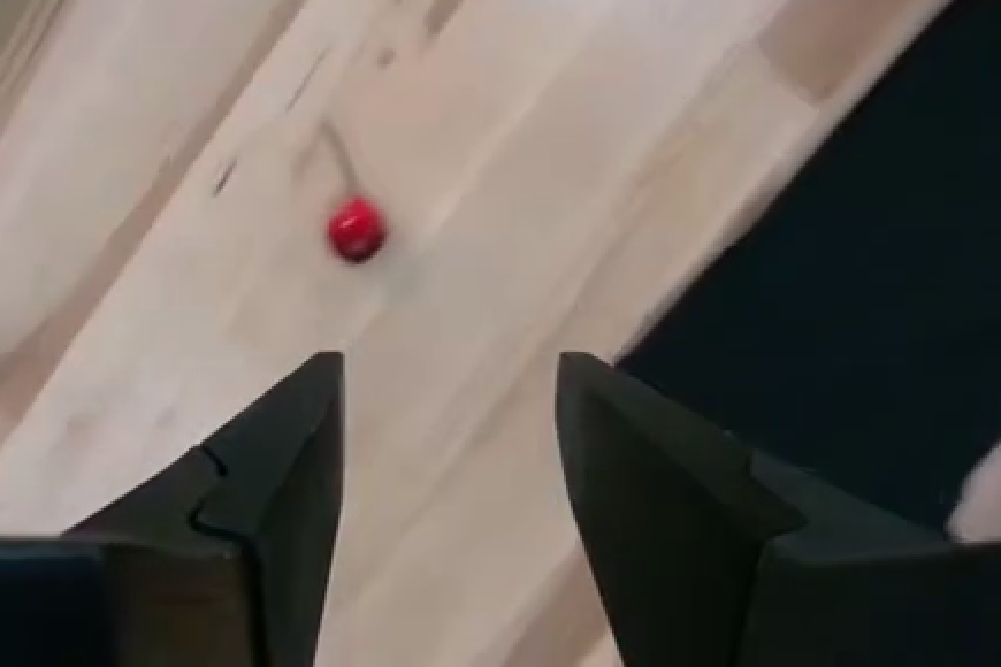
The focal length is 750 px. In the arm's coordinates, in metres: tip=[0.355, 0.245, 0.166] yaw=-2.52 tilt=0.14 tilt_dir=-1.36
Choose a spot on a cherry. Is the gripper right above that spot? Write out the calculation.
Cherry: pixel (357, 231)
Spot straight below the gripper: (399, 211)
Error right in the picture ≈ -0.015 m
Error up in the picture ≈ -0.004 m
Picture right, in the arm's axes = (cos(yaw), sin(yaw)) = (cos(-2.52), sin(-2.52)) = (-0.813, -0.582)
Picture up, in the arm's axes = (-sin(yaw), cos(yaw)) = (0.582, -0.813)
Move = error right * picture right + error up * picture up = -0.015 * (-0.813, -0.582) + (-0.004) * (0.582, -0.813) = (0.010, 0.012) m
New position = tip + move = (0.355, 0.245) + (0.010, 0.012) = (0.365, 0.257) m
Length of the move = sqrt(0.010^2 + 0.012^2) = 0.016 m
Lined up (within 0.02 m)? 0.016 < 0.02, so yes
